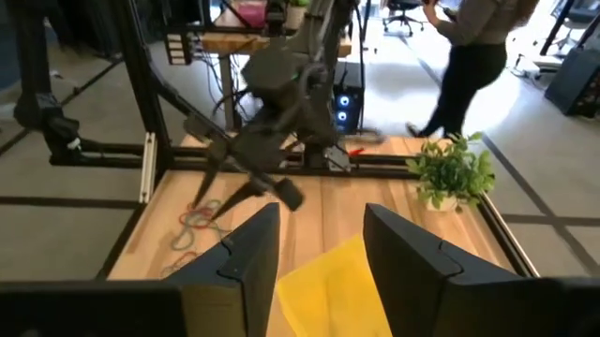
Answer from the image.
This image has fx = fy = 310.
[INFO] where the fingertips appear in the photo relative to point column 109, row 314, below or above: above
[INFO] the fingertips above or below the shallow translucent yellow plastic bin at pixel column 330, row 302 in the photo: above
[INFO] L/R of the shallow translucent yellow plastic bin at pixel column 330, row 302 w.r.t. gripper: right
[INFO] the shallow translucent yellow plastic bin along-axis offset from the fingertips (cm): 28.9
